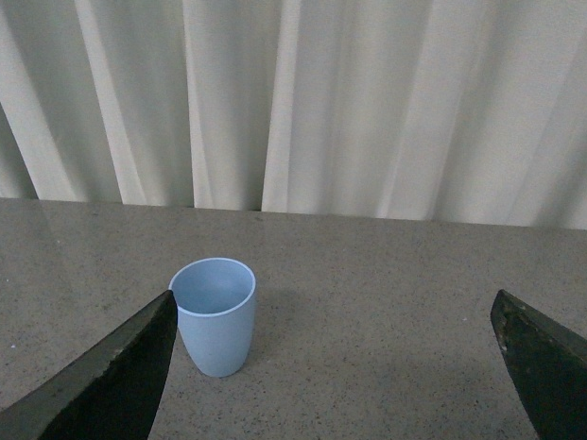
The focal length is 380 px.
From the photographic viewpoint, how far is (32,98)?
568 millimetres

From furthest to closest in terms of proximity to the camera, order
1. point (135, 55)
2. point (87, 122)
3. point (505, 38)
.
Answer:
point (87, 122)
point (135, 55)
point (505, 38)

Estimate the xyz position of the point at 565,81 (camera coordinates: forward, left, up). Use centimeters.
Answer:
(50.0, -36.4, 18.5)

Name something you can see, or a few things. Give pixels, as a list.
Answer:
- blue cup (215, 314)

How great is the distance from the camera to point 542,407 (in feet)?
0.266

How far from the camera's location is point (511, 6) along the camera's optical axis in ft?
1.546

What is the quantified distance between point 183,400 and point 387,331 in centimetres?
23.0

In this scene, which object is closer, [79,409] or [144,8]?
[79,409]

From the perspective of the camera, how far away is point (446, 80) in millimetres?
519

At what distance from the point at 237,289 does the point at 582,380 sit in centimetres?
33.6

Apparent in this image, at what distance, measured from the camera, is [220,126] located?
1.890ft

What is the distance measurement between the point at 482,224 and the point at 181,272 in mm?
524

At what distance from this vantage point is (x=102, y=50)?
19.92 inches

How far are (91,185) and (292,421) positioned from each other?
566 millimetres

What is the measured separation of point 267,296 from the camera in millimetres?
480

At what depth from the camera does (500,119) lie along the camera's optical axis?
0.544 metres

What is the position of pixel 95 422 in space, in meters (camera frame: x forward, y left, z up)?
(0.066, 0.035, -0.036)
